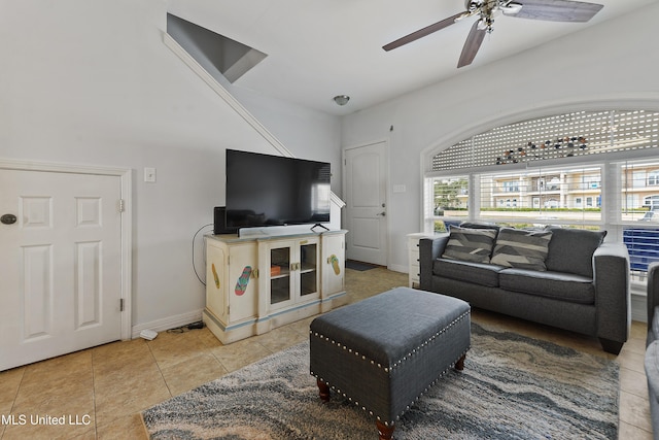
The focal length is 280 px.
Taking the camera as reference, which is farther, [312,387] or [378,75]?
[378,75]

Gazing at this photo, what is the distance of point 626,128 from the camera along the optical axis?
2.57 meters

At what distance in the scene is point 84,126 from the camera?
6.61 feet

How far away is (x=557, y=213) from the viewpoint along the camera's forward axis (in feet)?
9.75

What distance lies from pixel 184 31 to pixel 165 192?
7.94ft

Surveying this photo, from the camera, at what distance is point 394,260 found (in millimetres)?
4418

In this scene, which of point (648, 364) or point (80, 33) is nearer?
point (648, 364)

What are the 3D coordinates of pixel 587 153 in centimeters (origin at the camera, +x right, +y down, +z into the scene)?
(254, -66, 276)

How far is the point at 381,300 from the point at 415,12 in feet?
8.01

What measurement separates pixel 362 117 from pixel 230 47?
88.6 inches

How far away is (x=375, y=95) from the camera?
4184 millimetres

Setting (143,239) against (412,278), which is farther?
(412,278)

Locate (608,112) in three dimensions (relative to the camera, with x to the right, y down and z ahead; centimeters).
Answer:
(265, -102, 267)

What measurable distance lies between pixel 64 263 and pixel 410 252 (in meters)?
3.19

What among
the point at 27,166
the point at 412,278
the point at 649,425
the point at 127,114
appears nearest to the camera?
the point at 649,425

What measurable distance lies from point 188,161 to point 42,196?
3.19ft

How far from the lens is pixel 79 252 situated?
6.57 ft

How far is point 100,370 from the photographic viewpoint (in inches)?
70.5

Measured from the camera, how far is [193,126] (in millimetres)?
2480

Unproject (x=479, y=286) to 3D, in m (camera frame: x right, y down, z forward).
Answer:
(1.35, 0.60, 2.53)

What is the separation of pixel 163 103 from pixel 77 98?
1.76ft

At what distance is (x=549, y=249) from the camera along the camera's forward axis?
252 cm

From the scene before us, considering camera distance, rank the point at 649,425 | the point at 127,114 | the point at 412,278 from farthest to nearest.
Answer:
the point at 412,278 → the point at 127,114 → the point at 649,425
